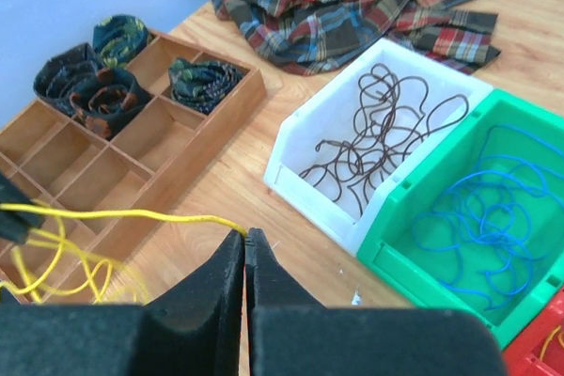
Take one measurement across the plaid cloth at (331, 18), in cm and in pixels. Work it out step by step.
True size: about 37.4 cm
Endpoints: (219, 18), (495, 18)
Size in pixels = 495 - 219 = 276 px
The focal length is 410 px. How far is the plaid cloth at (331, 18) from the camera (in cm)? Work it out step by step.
Distance from the camera = focal length * true size / size in pixels = 410 * 37.4 / 276 = 55.6 cm
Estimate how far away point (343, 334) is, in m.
0.032
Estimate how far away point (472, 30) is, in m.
0.472
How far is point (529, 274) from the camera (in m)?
0.318
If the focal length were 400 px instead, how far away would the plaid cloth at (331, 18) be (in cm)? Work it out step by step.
Distance from the camera = focal length * true size / size in pixels = 400 * 37.4 / 276 = 54.2 cm
